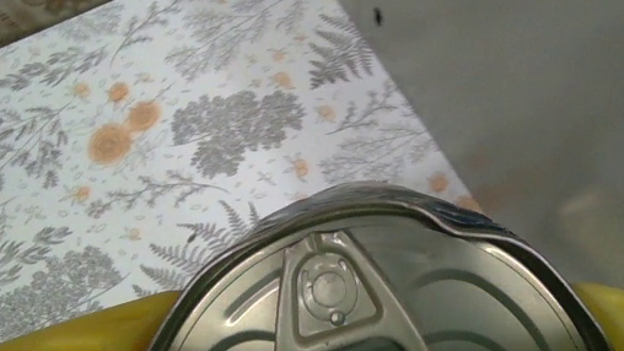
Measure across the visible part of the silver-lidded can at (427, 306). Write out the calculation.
Real size ≈ 6.4 cm
Edge pixels: (175, 306), (584, 306)
Size in the image = 584 − 175 = 409 px
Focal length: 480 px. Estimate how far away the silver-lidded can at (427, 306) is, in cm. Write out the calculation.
Distance = focal length × real size ÷ size in the image = 480 × 6.4 ÷ 409 = 7.5 cm
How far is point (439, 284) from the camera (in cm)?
7.5
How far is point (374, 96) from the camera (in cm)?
49.7
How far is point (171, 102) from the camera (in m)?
0.484
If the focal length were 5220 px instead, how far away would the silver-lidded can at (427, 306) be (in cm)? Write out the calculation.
Distance = focal length × real size ÷ size in the image = 5220 × 6.4 ÷ 409 = 81.7 cm
